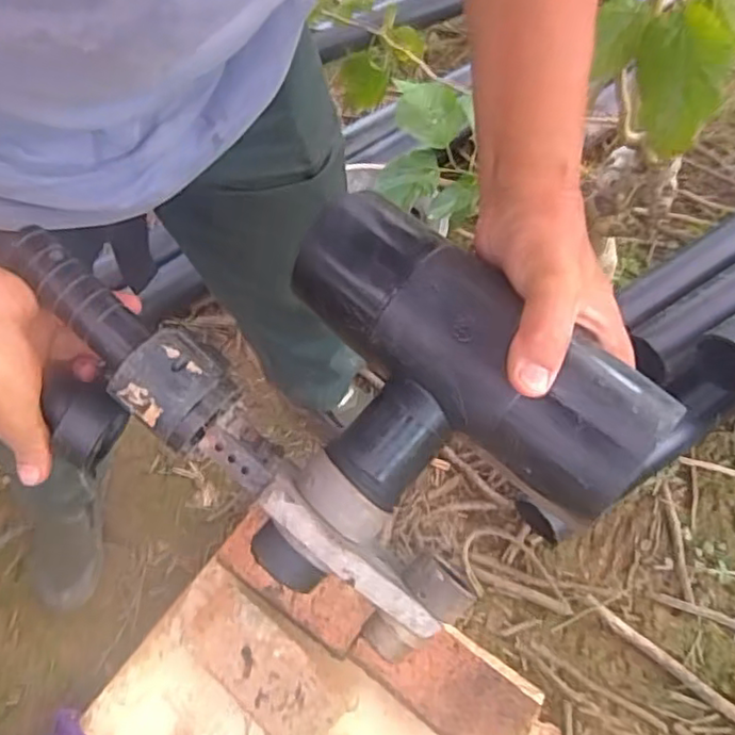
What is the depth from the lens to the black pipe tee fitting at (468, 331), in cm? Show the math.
Edges: (307, 234), (641, 476)
Physical span across the line of sight ≈ 24.6 cm
Span in the image = √((641 − 307)² + (476 − 234)²) = 412 px
Focal length ≈ 680 px
Depth = focal length × physical span / span in the image = 680 × 24.6 / 412 = 40.6 cm
